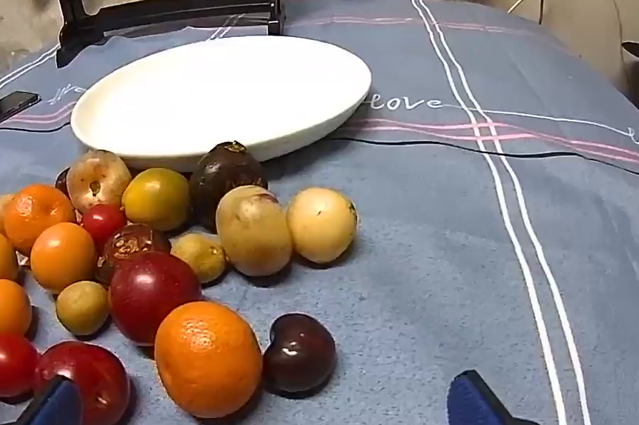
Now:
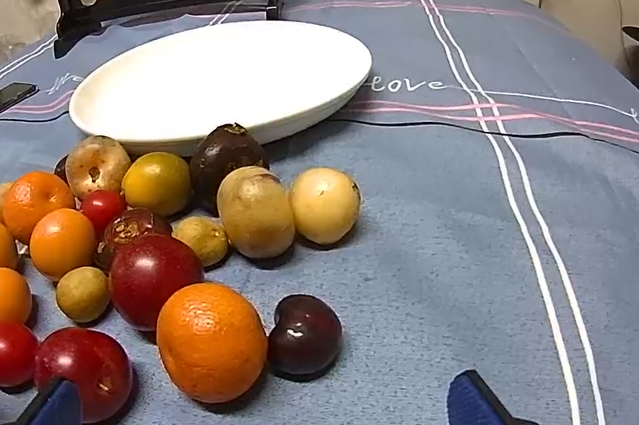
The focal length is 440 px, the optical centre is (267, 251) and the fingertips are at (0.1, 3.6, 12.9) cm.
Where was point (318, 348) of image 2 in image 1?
[312, 366]
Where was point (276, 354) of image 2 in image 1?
[271, 372]
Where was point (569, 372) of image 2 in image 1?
[558, 392]
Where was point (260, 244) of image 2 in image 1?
[257, 263]
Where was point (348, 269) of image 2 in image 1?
[342, 288]
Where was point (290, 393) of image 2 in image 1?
[284, 410]
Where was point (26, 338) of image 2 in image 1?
[25, 350]
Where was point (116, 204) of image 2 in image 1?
[116, 219]
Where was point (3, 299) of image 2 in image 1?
[4, 310]
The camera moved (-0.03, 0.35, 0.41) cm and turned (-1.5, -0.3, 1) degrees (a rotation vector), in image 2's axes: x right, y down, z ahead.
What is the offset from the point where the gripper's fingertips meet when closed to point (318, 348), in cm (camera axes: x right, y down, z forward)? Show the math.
In image 1: (312, 366)
Lens distortion: small
Without the rotation = (312, 366) rotated by (1.5, 0.3, -1) degrees = (316, 353)
Parallax in y = 353 - 348 = 5 px, too small to triangulate
Depth ≈ 16.1 cm
Right of the camera = (x - centre x) × depth / focal length = (318 - 267) × 16.1 / 440 = 1.9 cm
Down from the camera = (y - centre y) × depth / focal length = (348 - 251) × 16.1 / 440 = 3.5 cm
Offset = (right, down, depth) - fingertips = (1.9, 3.5, 16.1) - (0.1, 3.6, 12.9) = (1.8, -0.1, 3.2) cm
Is that point where the fingertips would close? no
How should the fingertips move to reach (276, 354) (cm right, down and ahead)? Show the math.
In image 1: (271, 372)
Lens distortion: small
Without the rotation = (271, 372) rotated by (1.5, 0.3, -1) degrees = (275, 360)
Parallax in y = 360 - 354 = 6 px, too small to triangulate
Depth ≈ 16.4 cm
Right of the camera = (x - centre x) × depth / focal length = (276 - 267) × 16.4 / 440 = 0.3 cm
Down from the camera = (y - centre y) × depth / focal length = (354 - 251) × 16.4 / 440 = 3.8 cm
Offset = (right, down, depth) - fingertips = (0.3, 3.8, 16.4) - (0.1, 3.6, 12.9) = (0.2, 0.2, 3.5) cm
Is that point where the fingertips would close? no
